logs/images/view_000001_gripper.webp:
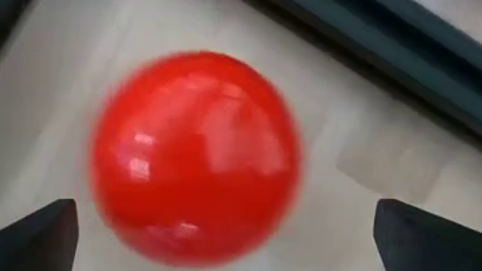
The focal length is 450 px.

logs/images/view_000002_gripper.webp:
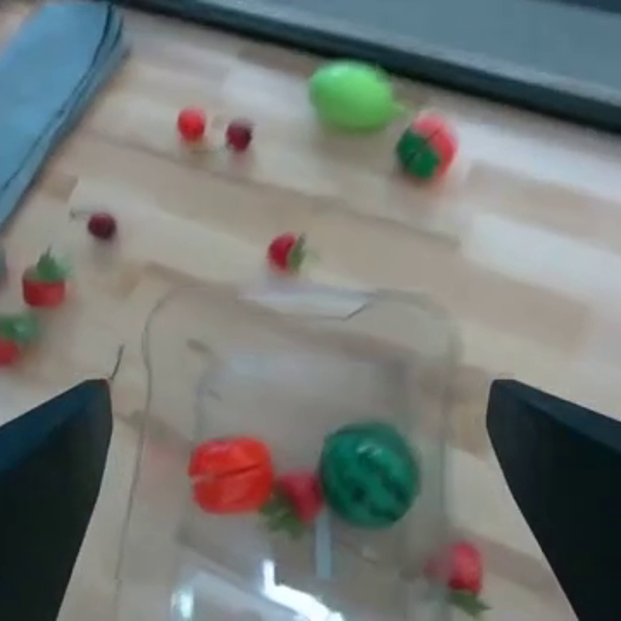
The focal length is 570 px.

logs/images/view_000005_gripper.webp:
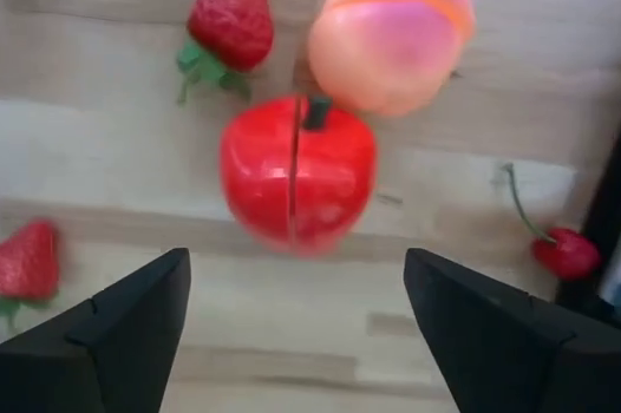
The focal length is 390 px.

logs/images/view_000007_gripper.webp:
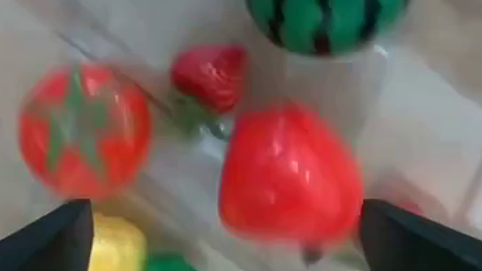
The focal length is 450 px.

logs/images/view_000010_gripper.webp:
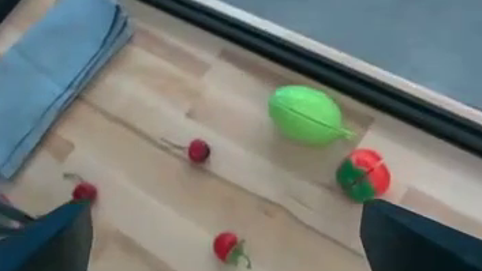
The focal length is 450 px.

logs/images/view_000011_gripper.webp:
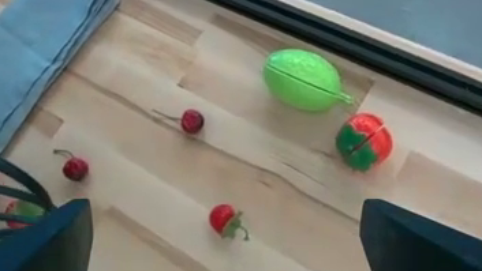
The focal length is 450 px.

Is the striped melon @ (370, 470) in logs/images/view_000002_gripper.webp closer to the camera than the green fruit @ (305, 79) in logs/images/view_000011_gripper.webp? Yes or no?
yes
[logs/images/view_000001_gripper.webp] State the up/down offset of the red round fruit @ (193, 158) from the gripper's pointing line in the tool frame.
up: 1.1 cm
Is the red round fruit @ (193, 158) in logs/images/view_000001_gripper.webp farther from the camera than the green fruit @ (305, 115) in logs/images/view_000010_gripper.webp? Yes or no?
no
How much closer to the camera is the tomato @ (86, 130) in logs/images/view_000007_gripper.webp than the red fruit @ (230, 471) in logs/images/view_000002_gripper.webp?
16.4 cm
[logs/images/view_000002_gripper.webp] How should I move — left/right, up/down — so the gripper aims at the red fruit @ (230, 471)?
left: 3.0 cm; down: 15.3 cm
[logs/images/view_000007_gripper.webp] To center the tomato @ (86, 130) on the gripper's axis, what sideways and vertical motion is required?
left: 5.3 cm; up: 0.0 cm
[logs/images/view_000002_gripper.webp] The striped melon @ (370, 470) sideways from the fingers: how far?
right: 5.0 cm
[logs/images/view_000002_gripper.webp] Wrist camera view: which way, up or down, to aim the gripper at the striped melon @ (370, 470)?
down
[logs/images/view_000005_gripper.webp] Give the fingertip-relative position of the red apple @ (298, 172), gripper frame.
left: 0.2 cm; up: 1.9 cm; forward: 2.7 cm
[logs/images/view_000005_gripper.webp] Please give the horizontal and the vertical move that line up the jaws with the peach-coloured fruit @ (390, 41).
right: 2.6 cm; up: 5.9 cm
